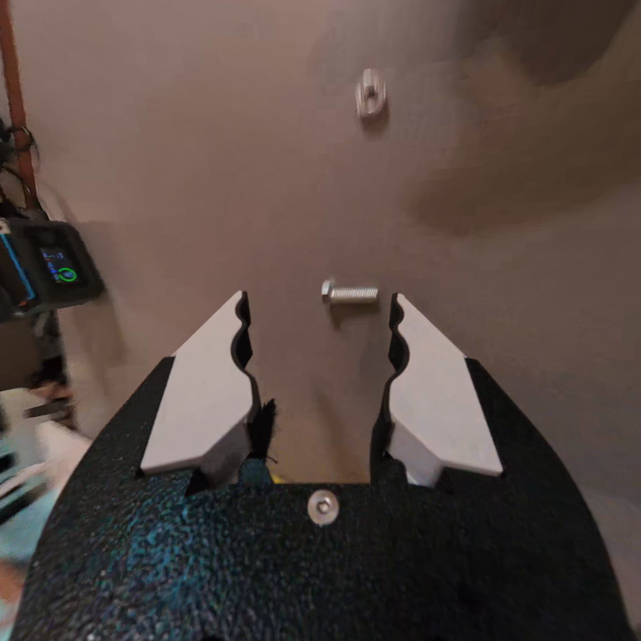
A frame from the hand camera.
Input: From where this photo was taken, how far away is the grey table at (485, 312)?
Output: I'd say 16.7 centimetres.
Input: Give the depth of the surface at (574, 364) relative to the camera.
Output: Around 15.8 centimetres.
Input: What is the direct line distance between the surface at (574, 364) and the grey table at (485, 312)?
Output: Roughly 5.7 centimetres in a straight line.
